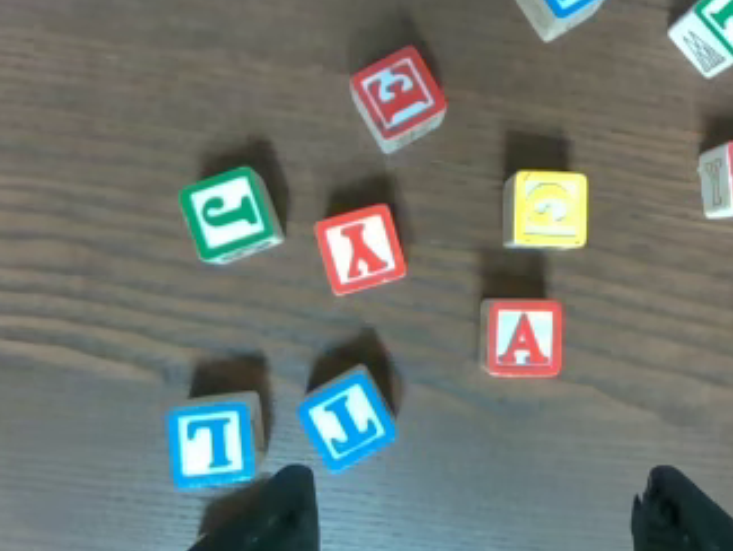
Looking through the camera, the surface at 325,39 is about 326 mm away.
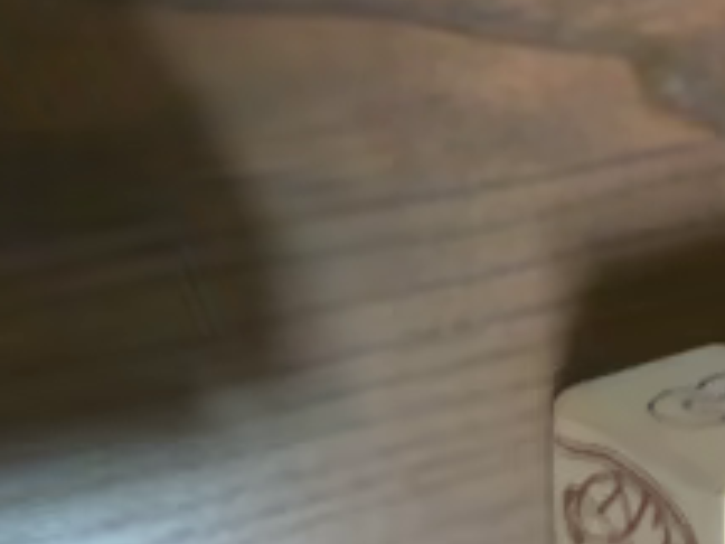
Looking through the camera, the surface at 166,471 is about 112 mm away.
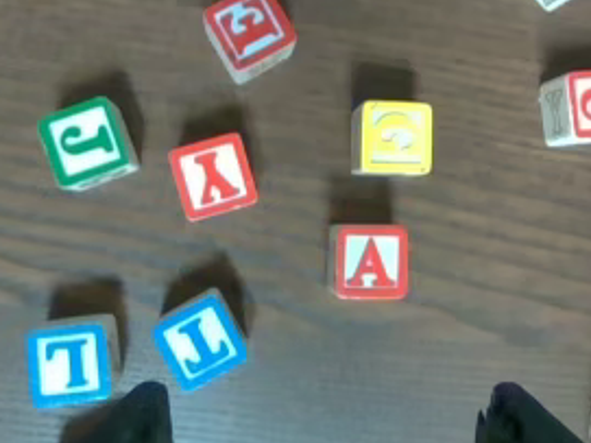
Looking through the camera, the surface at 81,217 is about 318 mm away.
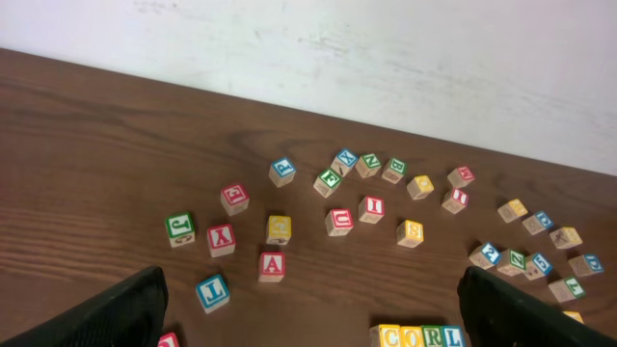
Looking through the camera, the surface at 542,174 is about 701 mm away.
